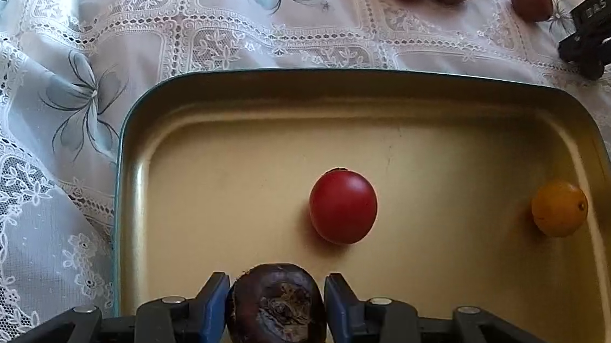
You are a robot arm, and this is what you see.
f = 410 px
[request] Point to a gold tray.
[reply] (189, 137)
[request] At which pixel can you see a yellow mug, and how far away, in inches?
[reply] No yellow mug in this image.
[request] Tell me the width of the red tomato in the real world. Measure in inches.
[reply] Around 1.4 in.
[request] Check whether the camera can see a small orange fruit. (Y/N)
[reply] Y.
